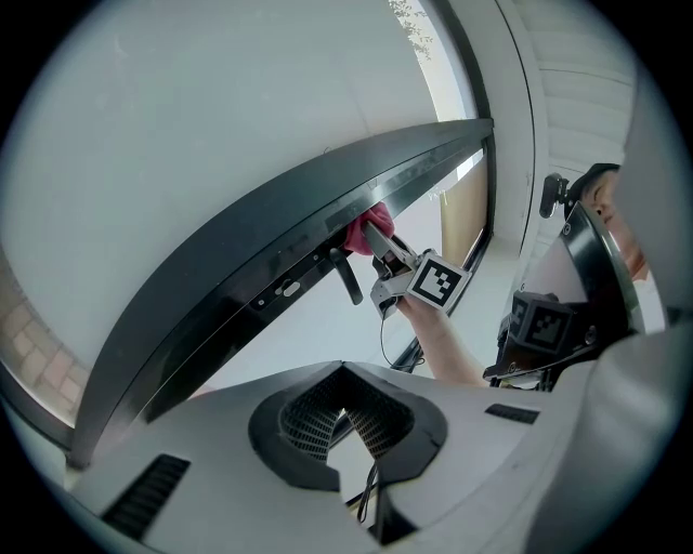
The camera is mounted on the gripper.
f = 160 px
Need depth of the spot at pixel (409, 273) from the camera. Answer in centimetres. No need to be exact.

Somewhere near 24 cm.

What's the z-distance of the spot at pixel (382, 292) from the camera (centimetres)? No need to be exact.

Roughly 28 cm from the viewpoint.

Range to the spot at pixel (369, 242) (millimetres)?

Somewhere near 285 mm.

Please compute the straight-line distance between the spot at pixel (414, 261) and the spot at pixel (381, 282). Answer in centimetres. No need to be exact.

Estimated: 7 cm.

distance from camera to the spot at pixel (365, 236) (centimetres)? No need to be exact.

Around 29 cm.

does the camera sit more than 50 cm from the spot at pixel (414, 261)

no

